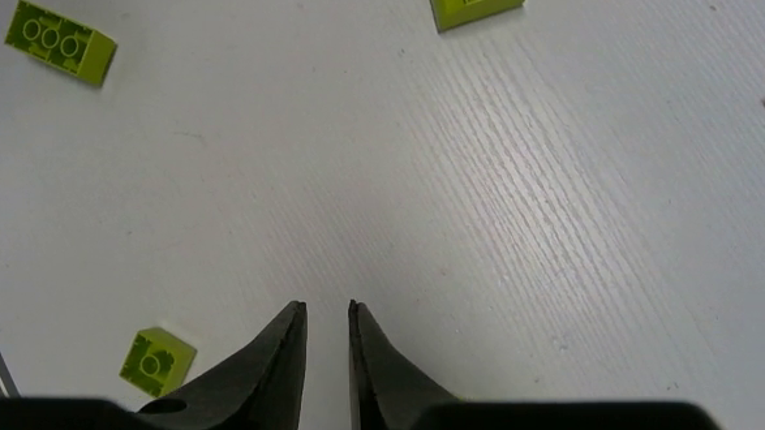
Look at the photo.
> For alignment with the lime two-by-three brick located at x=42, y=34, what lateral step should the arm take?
Left 7.7 inches
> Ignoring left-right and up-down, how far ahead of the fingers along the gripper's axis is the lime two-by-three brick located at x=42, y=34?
9.4 inches
